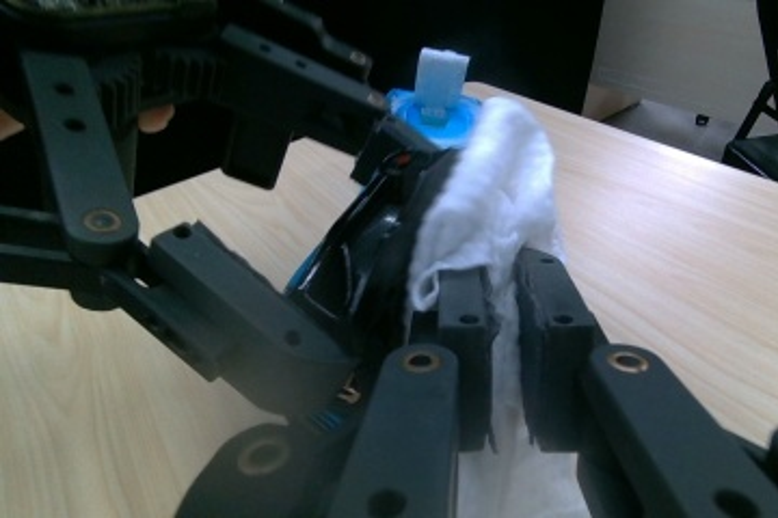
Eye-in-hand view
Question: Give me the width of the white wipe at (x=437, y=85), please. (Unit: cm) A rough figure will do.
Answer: Somewhere near 4 centimetres.

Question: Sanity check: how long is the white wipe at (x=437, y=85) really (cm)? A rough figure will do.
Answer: About 6 centimetres.

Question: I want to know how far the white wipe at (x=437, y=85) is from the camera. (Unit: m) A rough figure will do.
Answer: It's roughly 0.37 metres from the lens.

